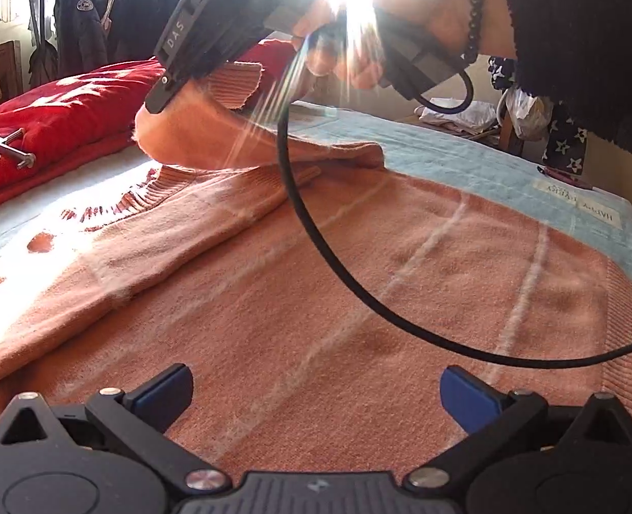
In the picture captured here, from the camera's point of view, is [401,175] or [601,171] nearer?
[401,175]

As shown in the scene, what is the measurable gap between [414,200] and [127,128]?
545 mm

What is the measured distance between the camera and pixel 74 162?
53.3 centimetres

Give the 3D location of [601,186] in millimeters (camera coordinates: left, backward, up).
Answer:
(-1223, -1278, 323)

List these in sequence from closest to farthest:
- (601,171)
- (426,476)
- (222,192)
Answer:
(426,476), (222,192), (601,171)

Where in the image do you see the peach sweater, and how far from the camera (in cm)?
[321, 290], 25.5 cm

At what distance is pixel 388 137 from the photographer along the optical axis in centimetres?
67.4

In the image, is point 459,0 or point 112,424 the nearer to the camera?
point 112,424

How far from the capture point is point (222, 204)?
35.6 cm

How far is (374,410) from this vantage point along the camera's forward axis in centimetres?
17.7

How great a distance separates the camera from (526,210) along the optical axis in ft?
1.400

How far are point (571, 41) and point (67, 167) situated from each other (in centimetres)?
66.3

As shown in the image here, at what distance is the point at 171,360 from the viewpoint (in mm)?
198

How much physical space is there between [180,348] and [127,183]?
33.4 centimetres

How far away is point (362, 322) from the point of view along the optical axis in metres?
0.231

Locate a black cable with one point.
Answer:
(308, 224)

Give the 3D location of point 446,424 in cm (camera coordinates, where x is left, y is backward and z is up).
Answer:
(-6.5, -16.8, -8.3)

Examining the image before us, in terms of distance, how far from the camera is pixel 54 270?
0.867ft

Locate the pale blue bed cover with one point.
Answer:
[499,158]
